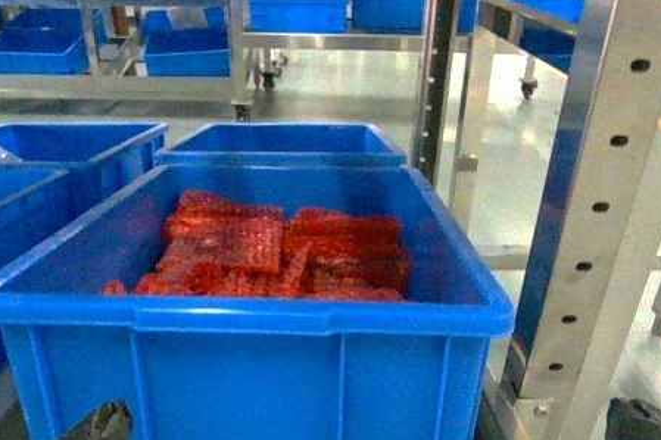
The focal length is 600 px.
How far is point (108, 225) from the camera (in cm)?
57.7
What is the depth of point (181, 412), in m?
0.399
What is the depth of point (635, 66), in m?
0.376
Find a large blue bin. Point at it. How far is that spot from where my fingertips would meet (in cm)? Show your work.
Where the fingertips would meet: at (365, 426), depth ≈ 10.1 cm
Large blue bin: at (264, 401), depth ≈ 39.1 cm
Ahead = object depth − fingertip depth = 39.1 − 10.1 = 29.0 cm
Right of the fingertips ≈ -4.1 cm
Down from the fingertips ≈ 4.9 cm
Distance = √(ahead² + right² + down²) = √(29.0² + (-4.1)² + 4.9²) = 29.7 cm
